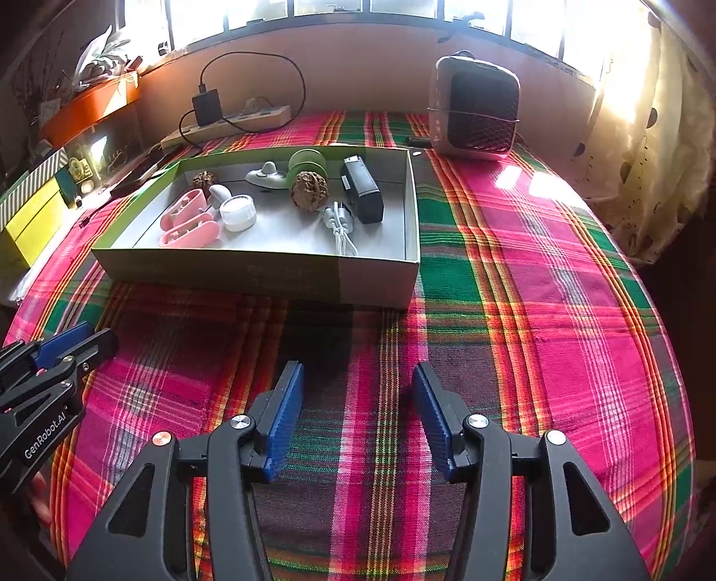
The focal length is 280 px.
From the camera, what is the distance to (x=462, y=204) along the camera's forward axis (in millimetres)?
221

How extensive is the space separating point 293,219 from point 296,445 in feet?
0.521

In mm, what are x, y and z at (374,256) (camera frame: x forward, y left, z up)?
(175, -12, 28)

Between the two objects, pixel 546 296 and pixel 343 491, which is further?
pixel 546 296

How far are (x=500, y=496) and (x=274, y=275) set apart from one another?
13.3 centimetres

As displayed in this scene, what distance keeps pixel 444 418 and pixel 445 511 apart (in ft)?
0.171

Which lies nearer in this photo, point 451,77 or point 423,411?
point 423,411

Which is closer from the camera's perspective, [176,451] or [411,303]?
[176,451]

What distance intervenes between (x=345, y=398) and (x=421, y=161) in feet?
0.883

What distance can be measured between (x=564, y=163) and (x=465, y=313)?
648mm

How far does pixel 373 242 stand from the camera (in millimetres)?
184

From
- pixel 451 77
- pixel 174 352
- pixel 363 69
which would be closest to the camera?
pixel 174 352

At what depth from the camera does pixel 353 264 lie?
4.98 inches

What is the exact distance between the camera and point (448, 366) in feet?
0.423

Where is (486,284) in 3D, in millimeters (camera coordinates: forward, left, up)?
(162, -83, 10)

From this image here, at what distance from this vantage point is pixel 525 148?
0.382m

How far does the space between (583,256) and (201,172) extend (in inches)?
15.20

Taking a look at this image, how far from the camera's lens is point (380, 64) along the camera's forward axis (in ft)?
1.222

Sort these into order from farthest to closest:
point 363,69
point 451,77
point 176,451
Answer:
1. point 363,69
2. point 451,77
3. point 176,451

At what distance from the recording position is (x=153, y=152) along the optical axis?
1.310 feet

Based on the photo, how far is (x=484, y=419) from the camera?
0.244 ft

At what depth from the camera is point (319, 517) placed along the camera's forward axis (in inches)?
3.37

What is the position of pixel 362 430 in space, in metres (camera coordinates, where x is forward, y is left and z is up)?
(0.111, -0.003, -0.057)
